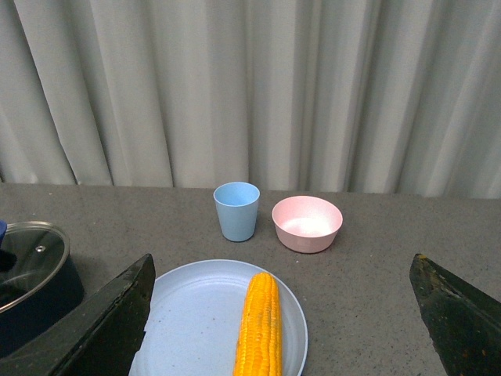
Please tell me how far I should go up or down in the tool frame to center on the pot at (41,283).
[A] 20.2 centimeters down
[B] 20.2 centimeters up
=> A
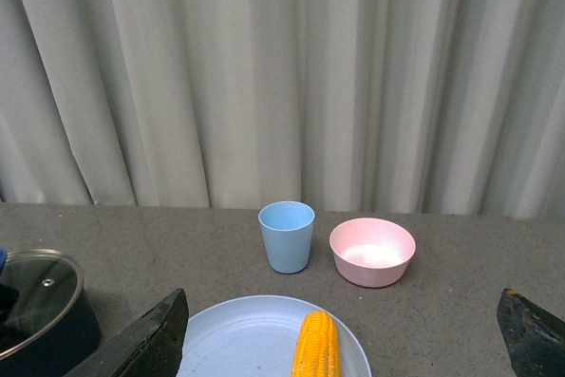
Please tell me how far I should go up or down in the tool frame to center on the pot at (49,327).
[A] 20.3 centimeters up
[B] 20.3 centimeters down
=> B
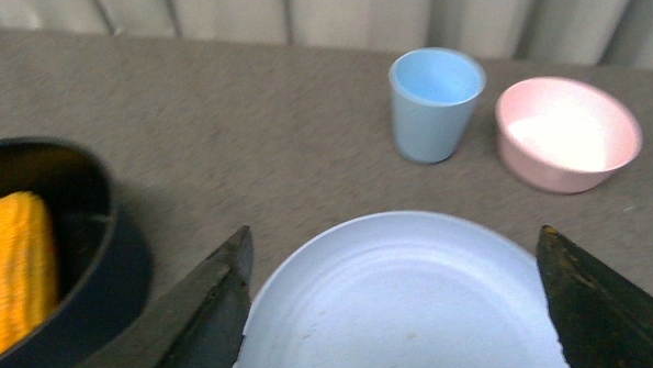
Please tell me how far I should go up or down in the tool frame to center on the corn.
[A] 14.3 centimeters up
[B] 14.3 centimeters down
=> B
